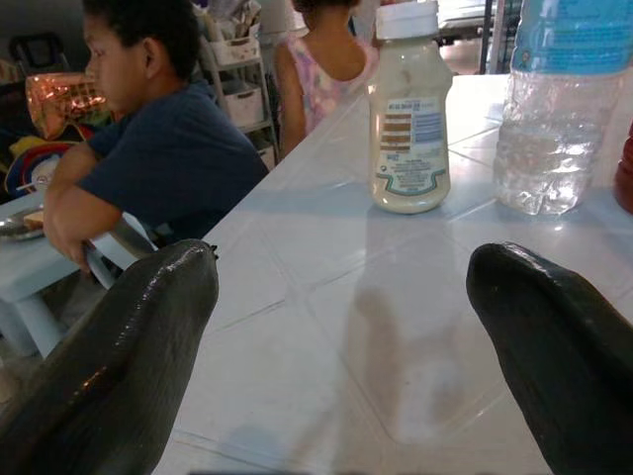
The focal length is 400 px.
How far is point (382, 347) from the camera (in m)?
0.196
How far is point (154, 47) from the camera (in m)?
0.687
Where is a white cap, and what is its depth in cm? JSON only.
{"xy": [409, 19], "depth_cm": 24.0}
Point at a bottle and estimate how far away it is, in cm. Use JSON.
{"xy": [409, 180], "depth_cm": 28.7}
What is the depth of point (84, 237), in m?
0.629
